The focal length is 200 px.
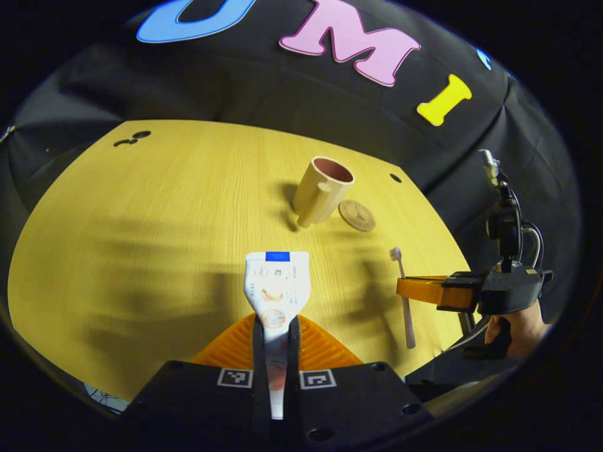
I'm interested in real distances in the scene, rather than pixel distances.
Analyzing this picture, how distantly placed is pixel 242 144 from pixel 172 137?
0.191 m

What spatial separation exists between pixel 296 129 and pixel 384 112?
313 mm

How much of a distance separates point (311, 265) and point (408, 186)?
0.626 meters

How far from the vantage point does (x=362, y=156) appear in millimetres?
694

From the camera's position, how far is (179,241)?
239mm

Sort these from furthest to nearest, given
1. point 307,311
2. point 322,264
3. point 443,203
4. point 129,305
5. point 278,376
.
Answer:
point 443,203, point 322,264, point 307,311, point 129,305, point 278,376

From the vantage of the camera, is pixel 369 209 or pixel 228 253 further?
pixel 369 209

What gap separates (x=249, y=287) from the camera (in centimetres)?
11.9

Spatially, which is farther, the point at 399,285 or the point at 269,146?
the point at 269,146

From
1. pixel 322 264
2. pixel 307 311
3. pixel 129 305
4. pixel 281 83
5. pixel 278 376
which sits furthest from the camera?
pixel 281 83

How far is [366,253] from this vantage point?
360 millimetres

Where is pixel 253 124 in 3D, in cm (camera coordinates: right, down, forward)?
(-14.2, -36.6, 54.8)

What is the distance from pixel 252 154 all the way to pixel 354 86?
38.7cm

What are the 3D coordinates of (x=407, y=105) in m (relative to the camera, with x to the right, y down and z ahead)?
(0.378, -0.464, 0.500)

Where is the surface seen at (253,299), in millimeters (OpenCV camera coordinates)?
(-29, 52, 115)

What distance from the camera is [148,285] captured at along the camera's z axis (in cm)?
18.2

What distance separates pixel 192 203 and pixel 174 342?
23.8cm

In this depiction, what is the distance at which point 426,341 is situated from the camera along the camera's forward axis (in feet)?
0.916

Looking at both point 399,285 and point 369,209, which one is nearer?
point 399,285

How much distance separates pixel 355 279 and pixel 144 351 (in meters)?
0.325

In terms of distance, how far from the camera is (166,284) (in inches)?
7.63

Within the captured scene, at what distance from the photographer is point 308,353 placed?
3.34 inches

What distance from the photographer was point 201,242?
0.254m
